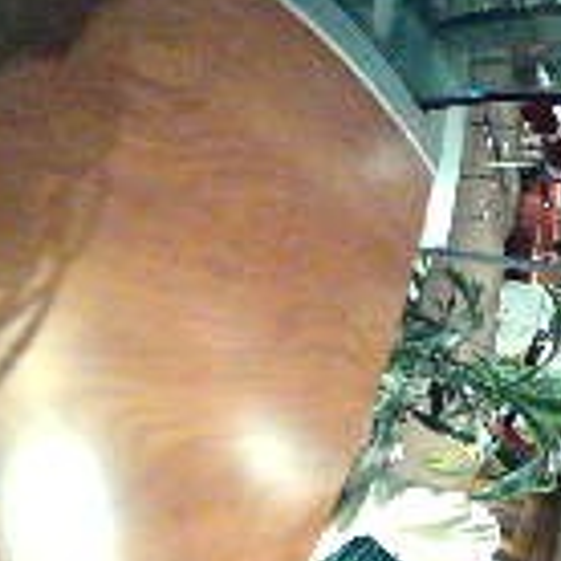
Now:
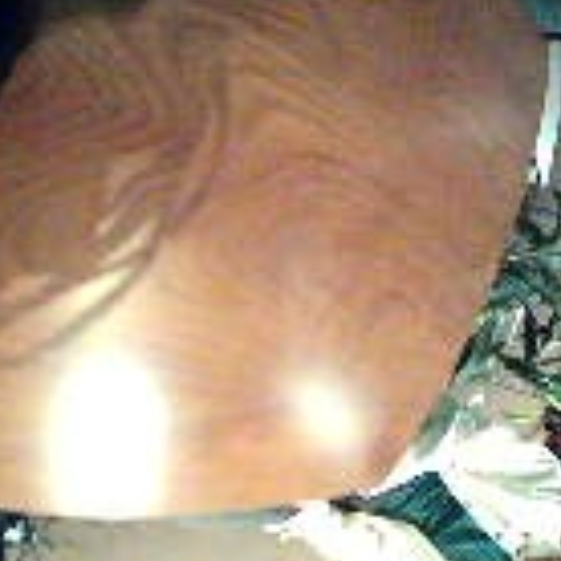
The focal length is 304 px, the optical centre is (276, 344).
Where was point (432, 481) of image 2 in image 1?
[362, 541]
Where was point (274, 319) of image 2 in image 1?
[185, 534]
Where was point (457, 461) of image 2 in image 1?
[380, 523]
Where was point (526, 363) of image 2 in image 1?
[435, 418]
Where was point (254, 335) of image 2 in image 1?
[174, 545]
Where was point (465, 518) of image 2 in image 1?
out of view
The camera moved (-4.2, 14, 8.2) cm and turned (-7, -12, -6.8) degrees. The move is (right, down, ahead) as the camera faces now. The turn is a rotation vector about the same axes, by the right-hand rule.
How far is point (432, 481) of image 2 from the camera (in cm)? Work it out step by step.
Match in image 1: (362, 541)
Lens distortion: too large to triangulate
Depth: about 60.6 cm
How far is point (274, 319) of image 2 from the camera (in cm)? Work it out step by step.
Match in image 1: (185, 534)
Lens distortion: too large to triangulate
Depth: about 17.8 cm
